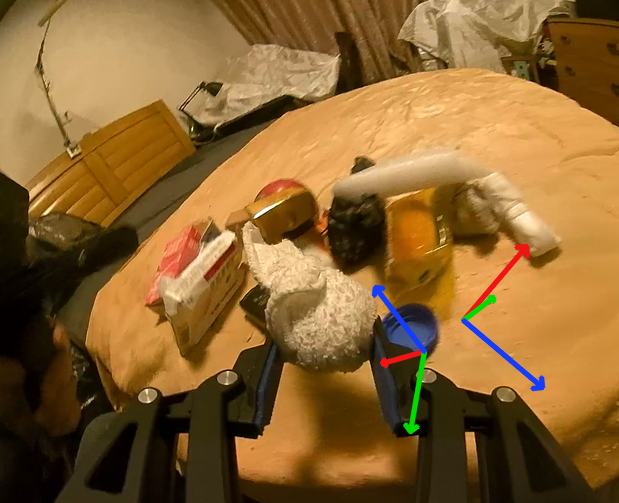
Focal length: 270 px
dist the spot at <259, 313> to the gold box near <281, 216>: 88 mm.
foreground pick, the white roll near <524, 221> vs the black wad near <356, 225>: The white roll.
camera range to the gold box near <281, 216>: 242 mm.
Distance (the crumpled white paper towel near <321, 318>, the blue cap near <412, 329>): 96 mm.
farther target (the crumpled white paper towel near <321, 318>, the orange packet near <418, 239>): The orange packet.
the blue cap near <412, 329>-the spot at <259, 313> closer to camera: The blue cap near <412, 329>.
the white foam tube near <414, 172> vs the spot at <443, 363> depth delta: 63 mm.
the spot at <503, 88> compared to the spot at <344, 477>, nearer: The spot at <344, 477>.
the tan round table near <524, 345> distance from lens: 118 mm.
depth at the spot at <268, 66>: 1943 mm.
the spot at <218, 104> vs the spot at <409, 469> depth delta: 1731 mm.
